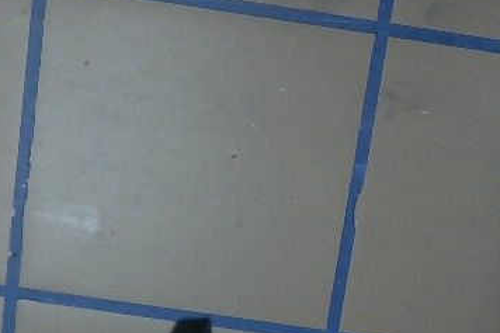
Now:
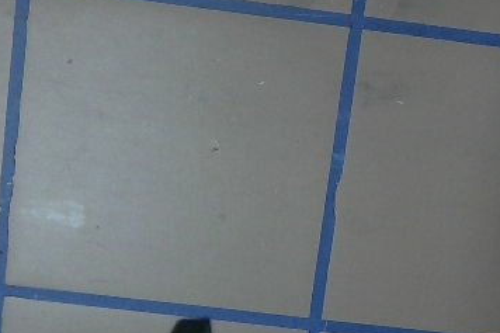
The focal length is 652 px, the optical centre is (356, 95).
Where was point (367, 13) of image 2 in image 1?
[393, 20]
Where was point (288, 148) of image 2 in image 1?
[309, 157]
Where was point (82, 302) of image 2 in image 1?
[96, 308]
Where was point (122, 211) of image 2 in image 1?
[138, 217]
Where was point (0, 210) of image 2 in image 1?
[14, 212]
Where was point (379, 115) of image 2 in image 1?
[404, 126]
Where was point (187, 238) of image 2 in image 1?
[203, 246]
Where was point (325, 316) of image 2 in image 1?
[342, 329]
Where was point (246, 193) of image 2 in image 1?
[264, 202]
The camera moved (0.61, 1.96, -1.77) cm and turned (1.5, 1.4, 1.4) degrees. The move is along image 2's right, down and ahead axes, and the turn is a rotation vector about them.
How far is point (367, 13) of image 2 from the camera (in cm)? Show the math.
Match in image 1: (393, 20)
Lens distortion: small
With the camera's turn undone = (393, 20) rotated by (-1.5, -1.4, -1.4) degrees = (375, 37)
Disparity in y = 37 − 13 = 24 px
Pixels from centre = 37 − 95 = -58 px
Depth = (focal length × move down − pixels from centre × move ahead) ÷ disparity = (652 × 1.96 − (-58) × (-1.77)) ÷ 24 = (1277.92 − 102.66) ÷ 24 = 1175.26 ÷ 24 = 49.0 cm
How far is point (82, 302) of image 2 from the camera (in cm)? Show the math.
Match in image 1: (96, 308)
Lens distortion: small
With the camera's turn undone = (96, 308) rotated by (-1.5, -1.4, -1.4) degrees = (80, 336)
Disparity in y = 336 − 302 = 34 px
Pixels from centre = 336 − 95 = 241 px
Depth = (focal length × move down − pixels from centre × move ahead) ÷ disparity = (652 × 1.96 − 241 × (-1.77)) ÷ 34 = (1277.92 − (-426.57)) ÷ 34 = 1704.49 ÷ 34 = 50.1 cm
